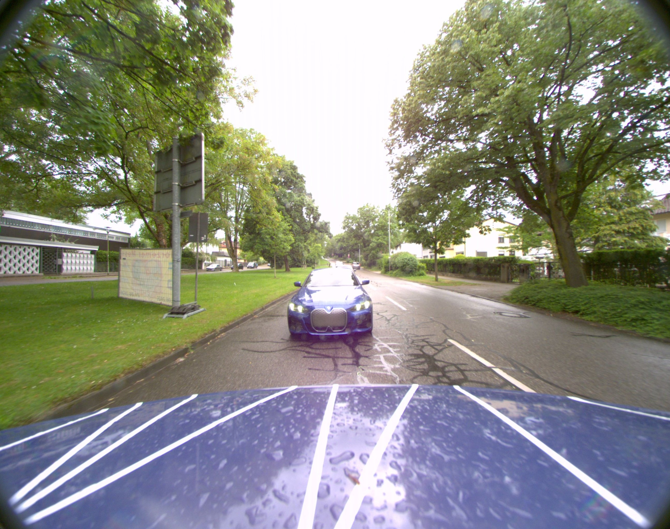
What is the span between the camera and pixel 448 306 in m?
9.13

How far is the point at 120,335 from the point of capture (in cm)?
504

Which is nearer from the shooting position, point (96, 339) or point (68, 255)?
point (96, 339)

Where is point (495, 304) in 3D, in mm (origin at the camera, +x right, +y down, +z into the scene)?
(6575, 1562, 9743)

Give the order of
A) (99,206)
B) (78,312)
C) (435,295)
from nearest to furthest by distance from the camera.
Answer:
(78,312)
(435,295)
(99,206)

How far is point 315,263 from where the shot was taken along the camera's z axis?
199 feet

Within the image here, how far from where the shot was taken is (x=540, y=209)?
852 centimetres

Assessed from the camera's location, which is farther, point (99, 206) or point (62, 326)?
point (99, 206)

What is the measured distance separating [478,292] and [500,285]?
420cm

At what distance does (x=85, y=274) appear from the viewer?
24.9 metres

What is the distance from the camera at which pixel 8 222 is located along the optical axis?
920 inches

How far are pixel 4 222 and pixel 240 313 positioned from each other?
33.8 m

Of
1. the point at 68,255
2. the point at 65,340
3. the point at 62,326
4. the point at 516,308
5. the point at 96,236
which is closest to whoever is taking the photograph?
the point at 65,340

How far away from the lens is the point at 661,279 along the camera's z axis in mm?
8601

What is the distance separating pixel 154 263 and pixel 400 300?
29.7 ft

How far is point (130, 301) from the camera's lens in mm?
8048

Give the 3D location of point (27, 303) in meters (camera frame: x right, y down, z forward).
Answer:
(-10.12, 1.19, 7.71)

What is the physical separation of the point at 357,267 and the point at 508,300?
1560 inches

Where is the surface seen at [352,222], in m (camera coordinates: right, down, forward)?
(3.37, -9.16, 48.19)

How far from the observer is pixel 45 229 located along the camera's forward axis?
2639 cm

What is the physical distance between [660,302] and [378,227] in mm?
39711

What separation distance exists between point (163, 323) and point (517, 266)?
19.5m
